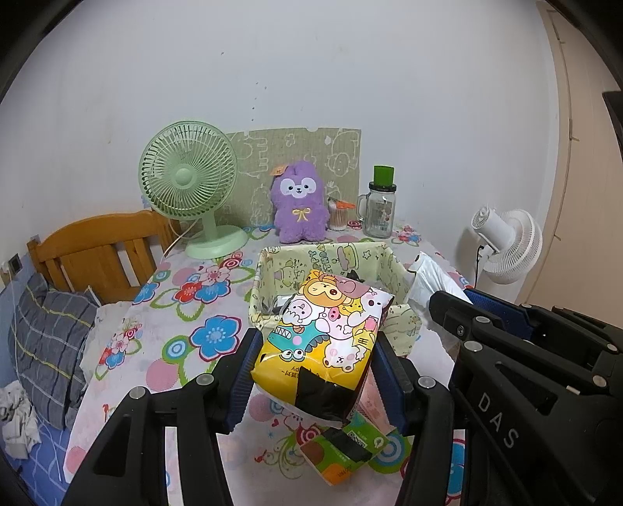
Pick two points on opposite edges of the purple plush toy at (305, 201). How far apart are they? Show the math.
Physical size ≈ 12.5 cm
Edge pixels: (274, 205), (323, 199)
Size in the image = √((323 − 274)² + (205 − 199)²) = 49 px
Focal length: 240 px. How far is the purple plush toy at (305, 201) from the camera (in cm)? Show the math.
Distance from the camera = focal length × physical size ÷ size in the image = 240 × 12.5 ÷ 49 = 61.2 cm
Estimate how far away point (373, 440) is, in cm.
18.3
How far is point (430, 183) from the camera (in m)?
0.689
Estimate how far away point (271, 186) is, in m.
0.648
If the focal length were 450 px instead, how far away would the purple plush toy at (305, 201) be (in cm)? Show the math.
Distance from the camera = focal length × physical size ÷ size in the image = 450 × 12.5 ÷ 49 = 114.8 cm
